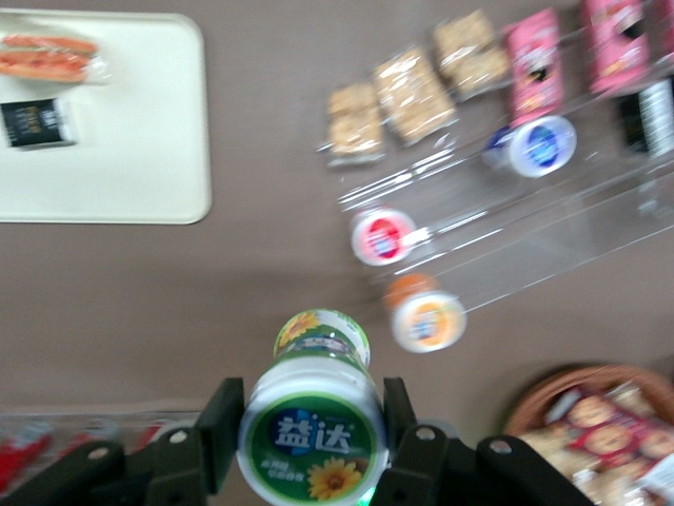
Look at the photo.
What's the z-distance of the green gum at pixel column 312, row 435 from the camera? 0.138 m
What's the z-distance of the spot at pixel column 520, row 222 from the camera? 0.587 m
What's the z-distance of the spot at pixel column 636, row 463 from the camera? 0.580 m
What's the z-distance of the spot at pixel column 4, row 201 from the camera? 0.556 m
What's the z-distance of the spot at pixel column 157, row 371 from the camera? 0.614 m
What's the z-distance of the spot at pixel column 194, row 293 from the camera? 0.592 m
